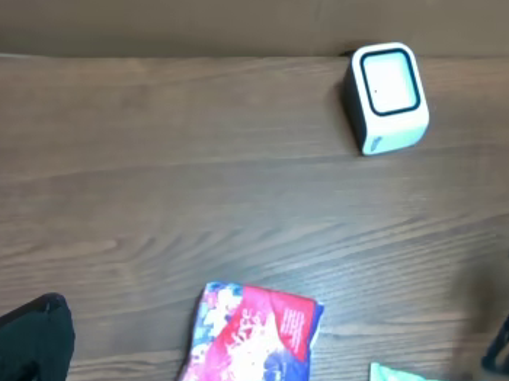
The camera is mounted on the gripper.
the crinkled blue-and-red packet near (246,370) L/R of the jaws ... left
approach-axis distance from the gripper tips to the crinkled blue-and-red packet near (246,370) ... 23.1 cm
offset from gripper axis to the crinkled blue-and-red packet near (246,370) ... 6.1 cm to the left; 29.7 cm down
